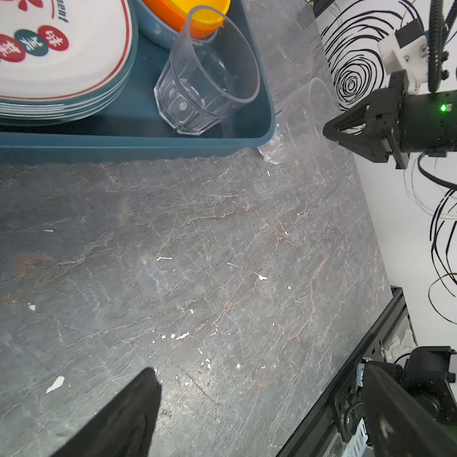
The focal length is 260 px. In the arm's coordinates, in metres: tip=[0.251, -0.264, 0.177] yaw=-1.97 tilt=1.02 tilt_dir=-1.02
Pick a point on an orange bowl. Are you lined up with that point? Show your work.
Orange bowl: pixel (208, 18)
Where the gripper would land, going straight down: (116, 346)
Error right in the image ≈ 0.021 m
Error up in the image ≈ 0.294 m
Image right, in the arm's axes = (cos(yaw), sin(yaw)) = (cos(-1.97), sin(-1.97)) = (-0.389, -0.921)
Image up, in the arm's axes = (-sin(yaw), cos(yaw)) = (0.921, -0.389)
Move = error right · image right + error up · image up = 0.021 · (-0.389, -0.921) + 0.294 · (0.921, -0.389) = (0.263, -0.134) m
Target = tip + move = (0.251, -0.264) + (0.263, -0.134) = (0.514, -0.398) m
Length of the move = √(0.263² + (-0.134)²) = 0.295 m
Lined up (within 0.02 m)? 0.295 ≥ 0.02, so no
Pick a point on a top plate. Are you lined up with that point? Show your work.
Top plate: pixel (35, 51)
Where the gripper would land, going straight down: (116, 346)
Error right in the image ≈ -0.092 m
Error up in the image ≈ 0.195 m
Image right, in the arm's axes = (cos(yaw), sin(yaw)) = (cos(-1.97), sin(-1.97)) = (-0.389, -0.921)
Image up, in the arm's axes = (-sin(yaw), cos(yaw)) = (0.921, -0.389)
Move = error right · image right + error up · image up = -0.092 · (-0.389, -0.921) + 0.195 · (0.921, -0.389) = (0.215, 0.009) m
Target = tip + move = (0.251, -0.264) + (0.215, 0.009) = (0.466, -0.255) m
Length of the move = √(0.215² + 0.009²) = 0.215 m
Lined up (within 0.02 m)? 0.215 ≥ 0.02, so no
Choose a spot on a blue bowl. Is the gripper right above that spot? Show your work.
Blue bowl: pixel (154, 29)
Where the gripper would land, going straight down: (116, 346)
Error right in the image ≈ -0.018 m (measured parallel to the ground, though from here the point appears right of the landing spot)
Error up in the image ≈ 0.277 m
Image right, in the arm's axes = (cos(yaw), sin(yaw)) = (cos(-1.97), sin(-1.97)) = (-0.389, -0.921)
Image up, in the arm's axes = (-sin(yaw), cos(yaw)) = (0.921, -0.389)
Move = error right · image right + error up · image up = -0.018 · (-0.389, -0.921) + 0.277 · (0.921, -0.389) = (0.262, -0.091) m
Target = tip + move = (0.251, -0.264) + (0.262, -0.091) = (0.513, -0.355) m
Length of the move = √(0.262² + (-0.091)²) = 0.277 m
Lined up (within 0.02 m)? 0.277 ≥ 0.02, so no
